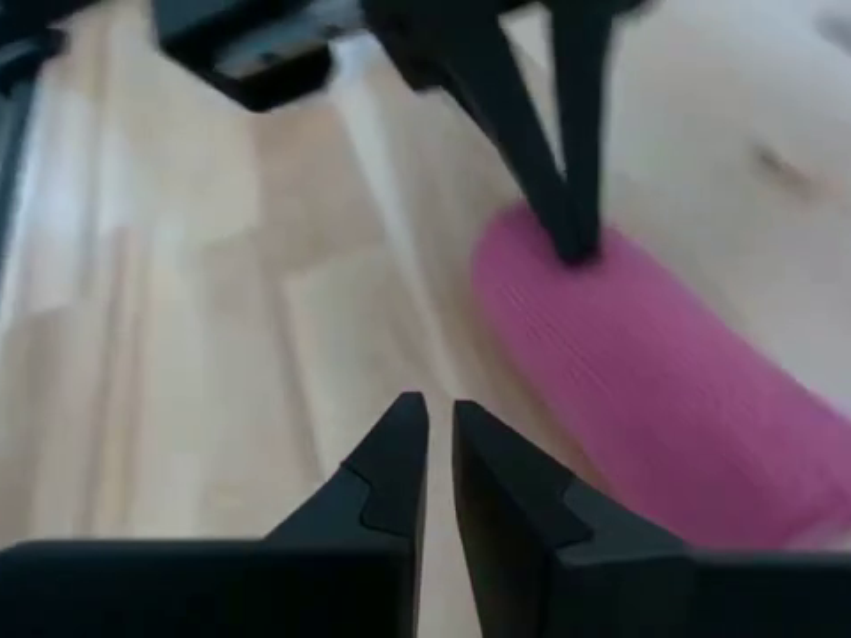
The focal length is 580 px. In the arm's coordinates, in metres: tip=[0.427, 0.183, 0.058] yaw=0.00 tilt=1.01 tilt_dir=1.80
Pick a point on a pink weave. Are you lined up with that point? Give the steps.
Pink weave: pixel (726, 452)
Going straight down, the gripper lands at: (502, 510)
Offset right in the image ≈ 0.050 m
Offset up in the image ≈ -0.004 m
Image right, in the arm's axes = (cos(yaw), sin(yaw)) = (cos(0.00), sin(0.00)) = (1.000, 0.000)
Image up, in the arm's axes = (-sin(yaw), cos(yaw)) = (0.000, 1.000)
Move = offset right * image right + offset up * image up = 0.050 * (1.000, 0.000) + (-0.004) * (0.000, 1.000) = (0.050, -0.004) m
Target = tip + move = (0.427, 0.183) + (0.050, -0.004) = (0.477, 0.179) m
Distance to move = sqrt(0.050^2 + (-0.004)^2) = 0.050 m
Lined up (within 0.02 m)? 0.050 >= 0.02, so no
